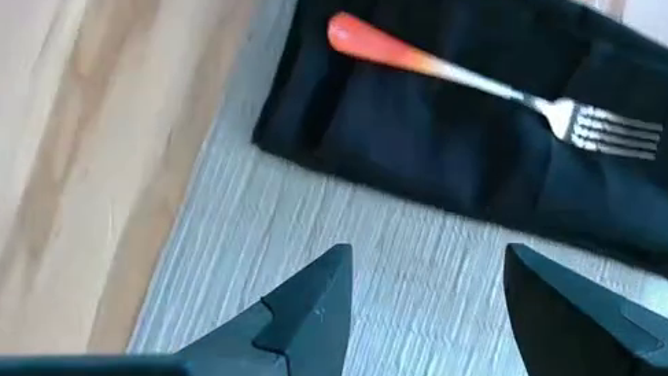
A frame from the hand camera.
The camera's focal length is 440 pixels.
Q1. Is the arm lined up on the fork at (504, 87), give or take 3 centimeters? True or false?
A1. false

Q2. How far ahead, along the approach direction, is the fork at (504, 87) from the gripper fingers? I need it in centimeters. A rough figure will do. Just the number.
A2. 13

